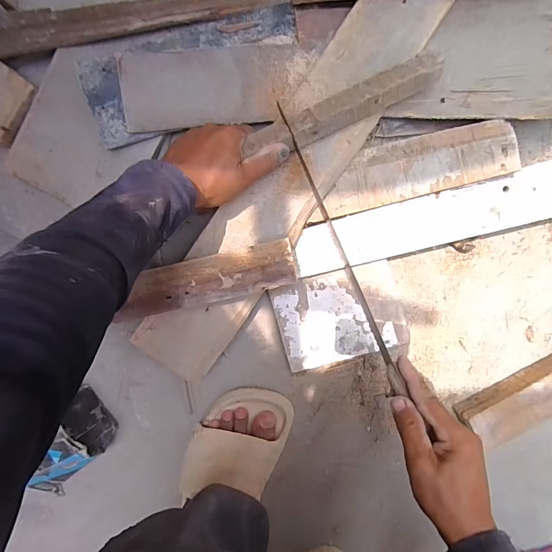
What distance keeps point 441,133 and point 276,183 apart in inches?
8.52

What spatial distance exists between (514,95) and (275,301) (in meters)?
0.386

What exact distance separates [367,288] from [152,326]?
0.293 m

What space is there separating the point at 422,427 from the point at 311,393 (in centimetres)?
19.3

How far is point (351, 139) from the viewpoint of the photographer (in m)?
0.436

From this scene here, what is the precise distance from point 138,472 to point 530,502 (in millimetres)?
593

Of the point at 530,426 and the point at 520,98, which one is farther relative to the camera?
the point at 530,426

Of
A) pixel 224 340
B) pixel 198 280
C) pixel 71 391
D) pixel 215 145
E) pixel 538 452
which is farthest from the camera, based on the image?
pixel 538 452

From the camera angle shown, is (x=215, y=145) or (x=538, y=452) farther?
(x=538, y=452)

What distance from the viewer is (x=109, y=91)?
42.8 centimetres

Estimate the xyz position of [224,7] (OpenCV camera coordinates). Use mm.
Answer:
(-59, -309, 420)

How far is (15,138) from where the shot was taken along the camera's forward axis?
45.0cm

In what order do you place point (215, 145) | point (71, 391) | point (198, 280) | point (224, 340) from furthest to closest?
1. point (224, 340)
2. point (198, 280)
3. point (215, 145)
4. point (71, 391)

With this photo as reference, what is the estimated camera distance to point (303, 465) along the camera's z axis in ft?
1.807

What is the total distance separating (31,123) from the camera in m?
0.451

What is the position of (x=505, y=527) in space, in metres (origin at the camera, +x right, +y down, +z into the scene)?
(0.339, 0.371, 0.541)

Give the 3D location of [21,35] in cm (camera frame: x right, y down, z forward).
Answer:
(-29.0, -27.3, 41.6)

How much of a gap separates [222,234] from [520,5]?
17.33 inches

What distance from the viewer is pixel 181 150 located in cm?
39.7

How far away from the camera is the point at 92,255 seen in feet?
0.886

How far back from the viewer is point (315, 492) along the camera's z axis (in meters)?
0.563

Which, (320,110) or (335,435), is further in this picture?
(335,435)

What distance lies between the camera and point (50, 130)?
1.496 feet
